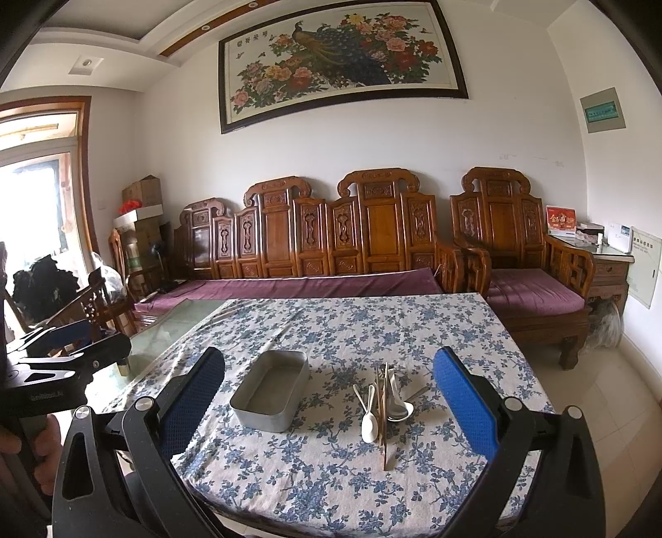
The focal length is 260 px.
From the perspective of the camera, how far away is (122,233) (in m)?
1.61

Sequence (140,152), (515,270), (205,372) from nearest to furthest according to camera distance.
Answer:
(205,372)
(515,270)
(140,152)

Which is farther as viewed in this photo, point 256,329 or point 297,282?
point 297,282

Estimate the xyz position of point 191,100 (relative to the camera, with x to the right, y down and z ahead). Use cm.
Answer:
(-121.0, -156.8, 158.0)

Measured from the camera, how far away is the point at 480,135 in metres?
1.25

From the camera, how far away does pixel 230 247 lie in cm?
182.7

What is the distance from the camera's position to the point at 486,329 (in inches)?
25.12

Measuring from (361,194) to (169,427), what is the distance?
1.61m

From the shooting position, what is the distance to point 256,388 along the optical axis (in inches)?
21.30

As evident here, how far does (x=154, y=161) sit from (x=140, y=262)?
3.350 feet

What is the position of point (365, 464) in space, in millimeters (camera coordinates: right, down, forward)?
(58, 303, 336)

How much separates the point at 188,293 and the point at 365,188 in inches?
54.91

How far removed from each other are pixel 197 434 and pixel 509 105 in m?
2.25

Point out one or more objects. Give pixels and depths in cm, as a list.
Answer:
- empty grey metal tin [270, 389]: 54.0 cm

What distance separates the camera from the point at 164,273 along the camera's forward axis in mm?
1753

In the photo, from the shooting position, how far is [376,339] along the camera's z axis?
69.7 cm

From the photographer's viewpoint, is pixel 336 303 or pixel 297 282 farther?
pixel 297 282

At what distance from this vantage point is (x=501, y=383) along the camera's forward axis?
43.4 cm
